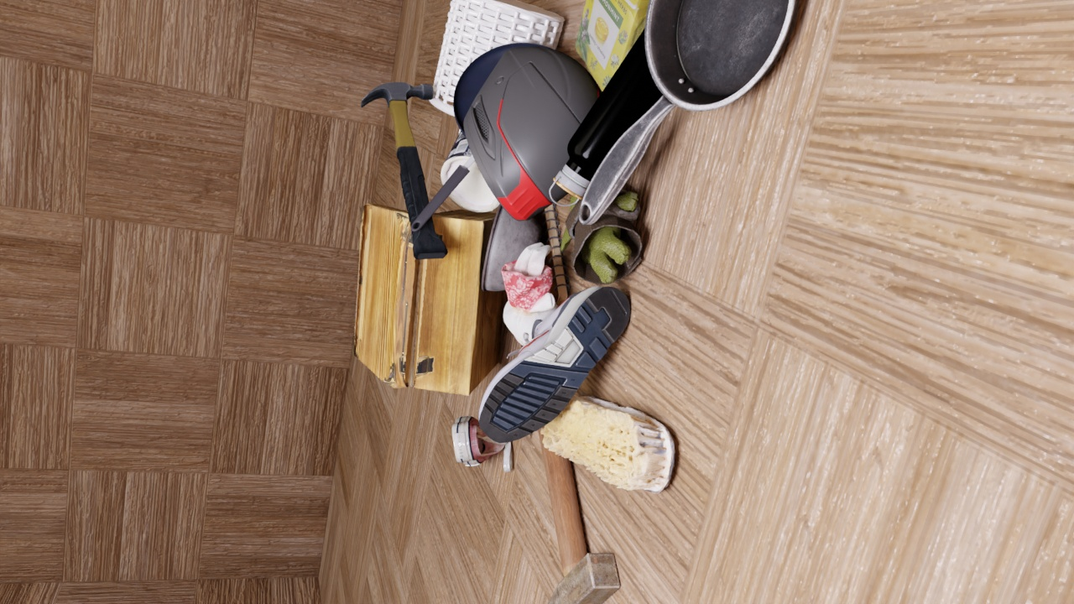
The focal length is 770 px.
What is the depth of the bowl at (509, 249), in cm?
115.5
